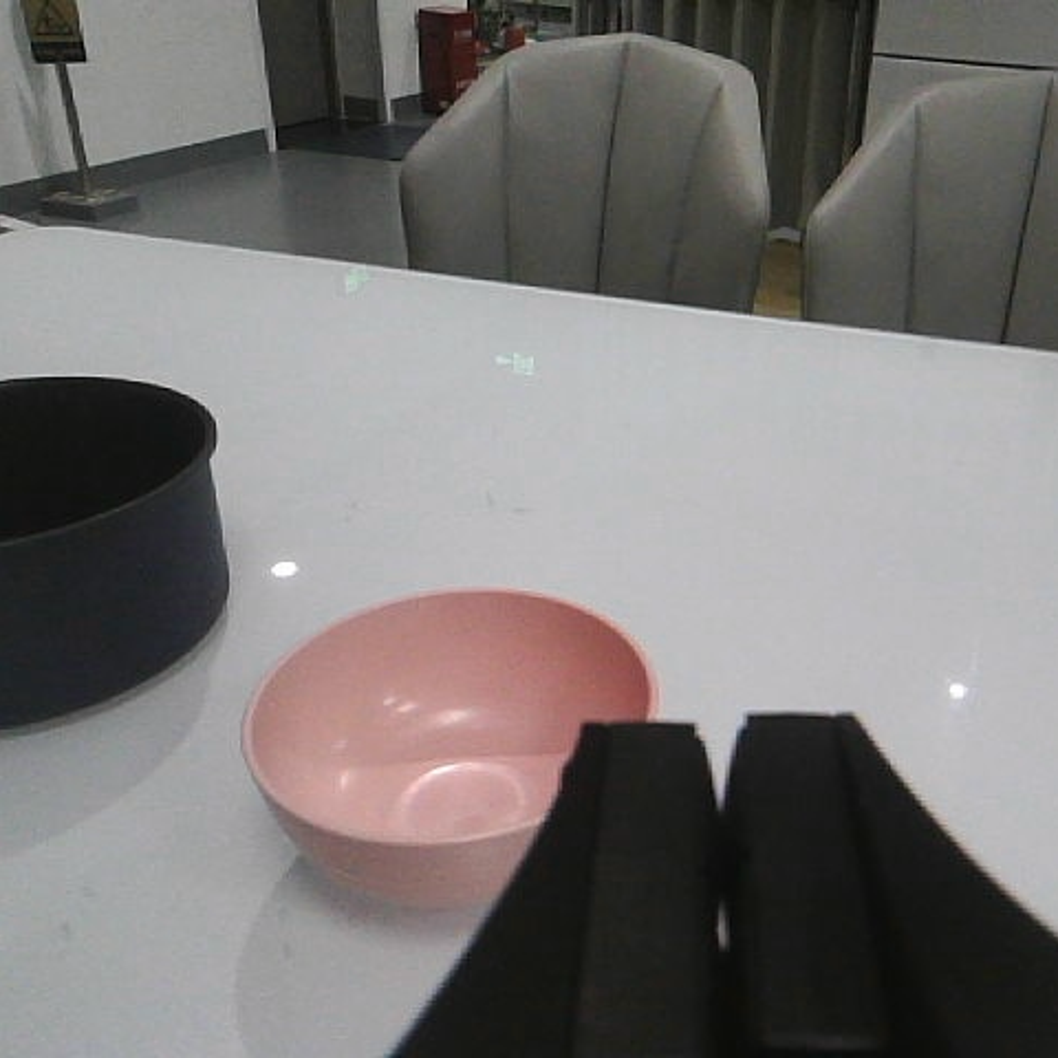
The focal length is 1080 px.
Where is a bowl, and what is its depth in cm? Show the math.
Location: (408, 739)
Endpoints: (315, 862), (546, 596)
Size in pixels = √((546 - 315)² + (862 - 596)²) = 352 px
Actual size ≈ 13.1 cm
Depth = focal length · actual size / size in pixels = 1080 · 13.1 / 352 = 40.2 cm
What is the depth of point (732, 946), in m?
0.082
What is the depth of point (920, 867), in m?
0.085
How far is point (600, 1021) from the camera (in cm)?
6.9
